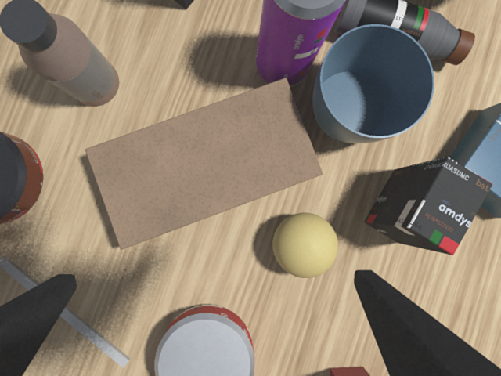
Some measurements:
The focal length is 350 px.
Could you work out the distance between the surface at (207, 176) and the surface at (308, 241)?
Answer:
About 4 inches.
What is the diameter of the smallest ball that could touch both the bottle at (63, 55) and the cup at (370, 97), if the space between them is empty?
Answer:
About 7 inches.
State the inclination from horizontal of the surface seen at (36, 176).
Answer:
About 90°.
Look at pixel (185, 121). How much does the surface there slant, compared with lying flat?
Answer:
About 0°.
